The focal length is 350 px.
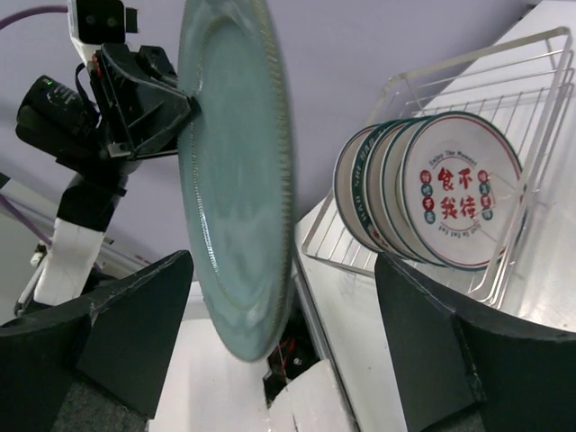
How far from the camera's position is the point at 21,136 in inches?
13.69

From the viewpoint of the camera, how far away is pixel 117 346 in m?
0.088

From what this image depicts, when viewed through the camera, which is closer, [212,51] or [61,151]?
[212,51]

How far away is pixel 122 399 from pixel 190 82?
0.230 meters

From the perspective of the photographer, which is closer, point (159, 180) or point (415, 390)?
point (415, 390)

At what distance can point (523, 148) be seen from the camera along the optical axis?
536 mm

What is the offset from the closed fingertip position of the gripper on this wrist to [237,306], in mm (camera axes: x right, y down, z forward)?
(-28, 34, 54)

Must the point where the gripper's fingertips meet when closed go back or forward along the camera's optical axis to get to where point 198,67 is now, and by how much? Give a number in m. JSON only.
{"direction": "forward", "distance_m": 0.091}

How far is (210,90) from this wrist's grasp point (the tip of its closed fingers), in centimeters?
13.7

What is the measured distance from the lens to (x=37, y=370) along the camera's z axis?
0.203ft

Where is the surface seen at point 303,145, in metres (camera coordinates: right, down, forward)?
(0.018, -0.154, 0.802)

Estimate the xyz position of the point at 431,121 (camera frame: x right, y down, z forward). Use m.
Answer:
(0.161, -0.109, 0.418)

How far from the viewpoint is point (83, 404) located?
0.247 feet

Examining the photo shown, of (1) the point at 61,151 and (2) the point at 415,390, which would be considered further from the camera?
(1) the point at 61,151

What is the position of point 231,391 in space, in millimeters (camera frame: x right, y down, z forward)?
(-126, 349, 686)

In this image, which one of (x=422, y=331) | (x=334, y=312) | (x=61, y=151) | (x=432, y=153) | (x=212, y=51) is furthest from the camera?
(x=334, y=312)

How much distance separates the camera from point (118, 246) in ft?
2.724

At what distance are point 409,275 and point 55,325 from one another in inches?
3.67

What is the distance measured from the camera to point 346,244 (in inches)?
27.43

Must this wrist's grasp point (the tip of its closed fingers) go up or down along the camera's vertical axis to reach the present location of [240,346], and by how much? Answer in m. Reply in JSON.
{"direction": "down", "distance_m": 0.050}

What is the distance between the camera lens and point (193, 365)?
2.698 ft

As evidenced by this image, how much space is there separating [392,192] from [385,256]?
12.03 inches

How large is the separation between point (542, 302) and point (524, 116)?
31.9cm

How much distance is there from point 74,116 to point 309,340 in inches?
19.13

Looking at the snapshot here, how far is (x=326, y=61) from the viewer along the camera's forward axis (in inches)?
28.12

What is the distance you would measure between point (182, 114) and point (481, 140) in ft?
1.156

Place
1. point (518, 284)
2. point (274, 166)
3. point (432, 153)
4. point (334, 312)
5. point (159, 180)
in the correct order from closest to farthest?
point (274, 166) → point (432, 153) → point (518, 284) → point (334, 312) → point (159, 180)
